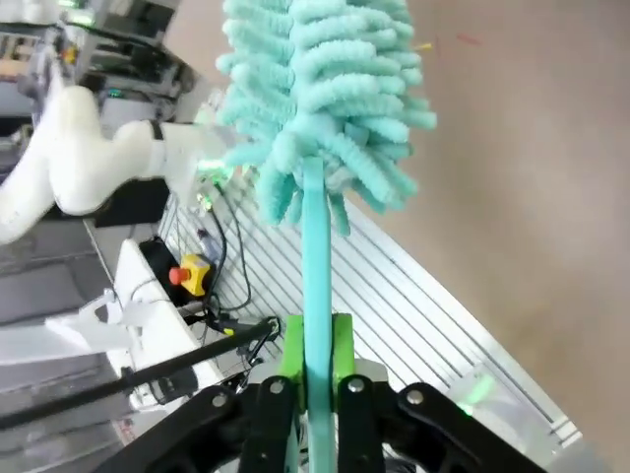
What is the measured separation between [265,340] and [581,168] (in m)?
0.648

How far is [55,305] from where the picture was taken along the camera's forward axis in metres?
2.900

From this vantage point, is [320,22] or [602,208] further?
[602,208]

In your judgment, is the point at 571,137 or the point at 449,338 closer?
the point at 571,137

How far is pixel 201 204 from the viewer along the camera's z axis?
0.765 metres

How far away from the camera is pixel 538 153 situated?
310mm

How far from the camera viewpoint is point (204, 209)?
77.3 cm

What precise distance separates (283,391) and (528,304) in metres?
0.332

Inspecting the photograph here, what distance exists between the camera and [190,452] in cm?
8.9

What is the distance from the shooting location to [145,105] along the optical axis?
81.12 inches

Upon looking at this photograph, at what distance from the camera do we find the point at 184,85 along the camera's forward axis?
203.0 cm

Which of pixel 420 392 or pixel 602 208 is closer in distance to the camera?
pixel 420 392

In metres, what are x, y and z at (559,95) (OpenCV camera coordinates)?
(0.253, -0.153, 0.285)

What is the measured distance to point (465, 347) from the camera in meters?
0.512

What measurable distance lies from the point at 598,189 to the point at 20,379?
3.336m

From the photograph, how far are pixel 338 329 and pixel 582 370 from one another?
1.130 feet

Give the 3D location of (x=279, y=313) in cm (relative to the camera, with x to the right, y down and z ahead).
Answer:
(-7.6, 14.7, 73.6)

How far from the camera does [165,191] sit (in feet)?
7.148

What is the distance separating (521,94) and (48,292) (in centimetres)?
403.9

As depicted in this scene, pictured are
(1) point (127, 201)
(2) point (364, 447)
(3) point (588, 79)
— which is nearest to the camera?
(2) point (364, 447)

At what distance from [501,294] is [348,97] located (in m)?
0.327

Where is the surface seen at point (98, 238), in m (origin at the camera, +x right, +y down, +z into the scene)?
(-2.307, -0.049, 3.333)

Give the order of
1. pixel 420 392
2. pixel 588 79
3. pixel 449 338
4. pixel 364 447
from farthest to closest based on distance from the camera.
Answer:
1. pixel 449 338
2. pixel 588 79
3. pixel 420 392
4. pixel 364 447
